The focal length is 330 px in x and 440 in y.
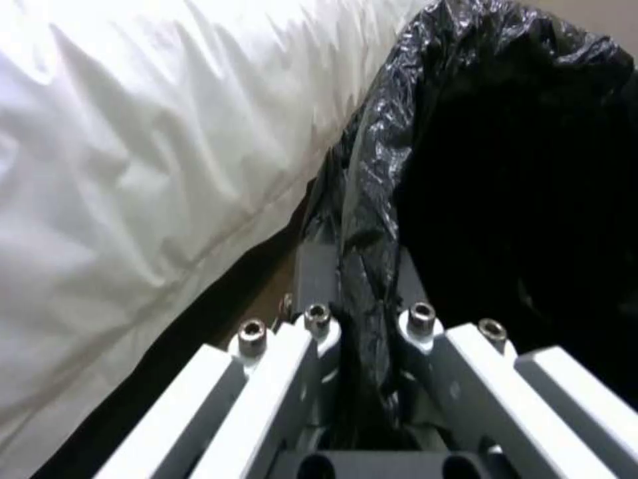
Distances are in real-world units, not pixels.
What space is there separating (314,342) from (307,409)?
0.013 meters

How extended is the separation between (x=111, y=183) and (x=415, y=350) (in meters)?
0.248

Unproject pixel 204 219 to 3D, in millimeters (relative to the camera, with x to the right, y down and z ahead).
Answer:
(-118, -14, 337)

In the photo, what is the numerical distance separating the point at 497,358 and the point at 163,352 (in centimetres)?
40.7

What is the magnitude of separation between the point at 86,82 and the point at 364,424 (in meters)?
0.249

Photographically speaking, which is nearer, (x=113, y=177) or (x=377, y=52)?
(x=113, y=177)

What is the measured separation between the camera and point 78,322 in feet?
0.801

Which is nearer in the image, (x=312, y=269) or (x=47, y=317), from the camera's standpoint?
(x=312, y=269)

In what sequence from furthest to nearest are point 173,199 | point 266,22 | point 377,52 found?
point 377,52 > point 266,22 > point 173,199

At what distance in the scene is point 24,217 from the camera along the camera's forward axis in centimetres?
20.1

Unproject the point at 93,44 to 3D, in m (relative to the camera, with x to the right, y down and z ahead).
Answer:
(-0.159, -0.102, 0.229)

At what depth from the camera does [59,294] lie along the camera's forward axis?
0.742ft

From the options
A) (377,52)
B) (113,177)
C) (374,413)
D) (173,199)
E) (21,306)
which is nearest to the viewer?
(374,413)

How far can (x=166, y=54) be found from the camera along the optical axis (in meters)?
0.277

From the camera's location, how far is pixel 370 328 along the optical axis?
0.090m

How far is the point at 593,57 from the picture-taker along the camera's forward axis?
150 mm

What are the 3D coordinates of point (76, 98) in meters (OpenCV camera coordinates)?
(-0.163, -0.070, 0.218)

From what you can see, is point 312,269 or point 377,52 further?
point 377,52

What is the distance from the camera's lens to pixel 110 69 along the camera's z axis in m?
0.237

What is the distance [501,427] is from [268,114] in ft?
1.222

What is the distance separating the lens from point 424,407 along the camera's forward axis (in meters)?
0.090

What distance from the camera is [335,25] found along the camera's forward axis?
564 millimetres

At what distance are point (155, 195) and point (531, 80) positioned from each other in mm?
275
